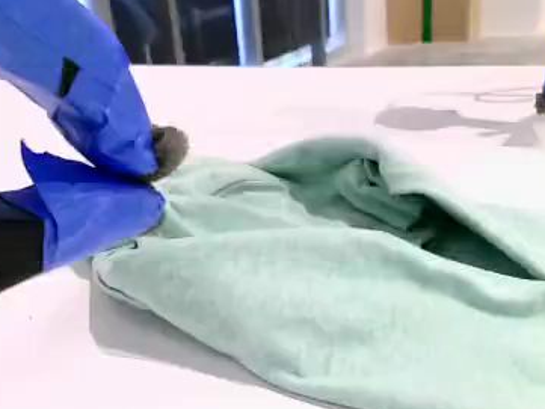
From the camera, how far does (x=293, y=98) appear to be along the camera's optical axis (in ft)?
1.485

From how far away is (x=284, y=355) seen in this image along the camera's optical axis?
0.542 feet

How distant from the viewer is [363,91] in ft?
1.459

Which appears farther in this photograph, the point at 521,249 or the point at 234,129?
the point at 234,129

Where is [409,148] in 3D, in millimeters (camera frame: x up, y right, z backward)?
(30, 67, -324)

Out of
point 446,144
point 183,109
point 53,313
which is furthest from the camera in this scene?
point 183,109

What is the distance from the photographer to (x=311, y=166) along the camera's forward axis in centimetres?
25.8

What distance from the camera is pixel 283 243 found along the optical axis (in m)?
0.183

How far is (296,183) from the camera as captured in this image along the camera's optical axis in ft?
0.869

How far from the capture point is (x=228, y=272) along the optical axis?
178mm

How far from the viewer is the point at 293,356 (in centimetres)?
16.4

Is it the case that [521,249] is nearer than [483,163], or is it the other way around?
[521,249]

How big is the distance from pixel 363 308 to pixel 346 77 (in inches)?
13.86

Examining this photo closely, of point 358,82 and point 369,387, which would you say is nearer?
point 369,387

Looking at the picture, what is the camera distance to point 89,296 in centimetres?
22.3

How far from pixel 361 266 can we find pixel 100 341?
0.083 m

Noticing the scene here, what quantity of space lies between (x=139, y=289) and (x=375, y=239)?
0.069 m

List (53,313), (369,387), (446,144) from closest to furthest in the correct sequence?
(369,387), (53,313), (446,144)

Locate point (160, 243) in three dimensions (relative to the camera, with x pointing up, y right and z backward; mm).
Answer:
(-13, -33, -188)

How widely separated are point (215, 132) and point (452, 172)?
0.167 m

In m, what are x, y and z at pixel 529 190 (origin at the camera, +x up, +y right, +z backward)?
(0.006, 0.097, -0.259)

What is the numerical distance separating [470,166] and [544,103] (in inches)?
1.89

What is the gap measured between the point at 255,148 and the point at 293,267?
0.190m
